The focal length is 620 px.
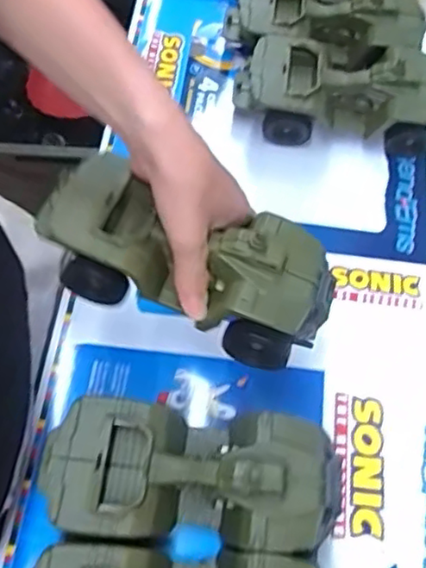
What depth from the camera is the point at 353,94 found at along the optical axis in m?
0.53

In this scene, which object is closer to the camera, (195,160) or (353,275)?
(195,160)

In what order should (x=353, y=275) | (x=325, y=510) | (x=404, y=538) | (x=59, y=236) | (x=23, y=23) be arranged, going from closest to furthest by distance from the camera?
(x=23, y=23), (x=59, y=236), (x=325, y=510), (x=404, y=538), (x=353, y=275)

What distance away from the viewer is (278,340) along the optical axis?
399 millimetres

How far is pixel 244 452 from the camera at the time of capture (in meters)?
0.42

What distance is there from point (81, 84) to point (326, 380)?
0.30 metres

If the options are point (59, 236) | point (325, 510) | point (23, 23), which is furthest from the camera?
point (325, 510)

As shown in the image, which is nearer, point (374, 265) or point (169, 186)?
point (169, 186)

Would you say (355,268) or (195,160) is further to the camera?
(355,268)

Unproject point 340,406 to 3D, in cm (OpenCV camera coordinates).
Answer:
(9.8, 9.1, 49.5)

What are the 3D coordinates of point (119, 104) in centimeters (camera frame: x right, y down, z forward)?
(-5.3, -10.1, 34.0)

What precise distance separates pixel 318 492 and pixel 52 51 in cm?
31.3

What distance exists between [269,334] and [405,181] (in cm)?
25.0

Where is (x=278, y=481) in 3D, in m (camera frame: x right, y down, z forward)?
(0.041, 0.117, 0.405)

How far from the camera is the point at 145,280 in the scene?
398 millimetres

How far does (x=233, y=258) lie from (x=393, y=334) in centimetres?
19.2

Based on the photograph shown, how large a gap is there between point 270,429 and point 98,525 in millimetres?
118

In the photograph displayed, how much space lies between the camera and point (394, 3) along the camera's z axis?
53.5 centimetres

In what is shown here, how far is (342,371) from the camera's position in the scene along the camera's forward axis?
0.50 meters

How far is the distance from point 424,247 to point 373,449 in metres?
0.17

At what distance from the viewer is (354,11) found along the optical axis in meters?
0.53

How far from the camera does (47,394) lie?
1.631 feet

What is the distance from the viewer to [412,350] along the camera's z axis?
1.662 ft
